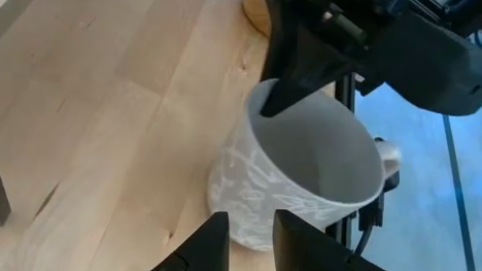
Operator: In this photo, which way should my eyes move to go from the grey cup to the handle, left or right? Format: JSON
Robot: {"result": "right"}
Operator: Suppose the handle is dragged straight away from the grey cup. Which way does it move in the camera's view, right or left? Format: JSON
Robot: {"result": "right"}
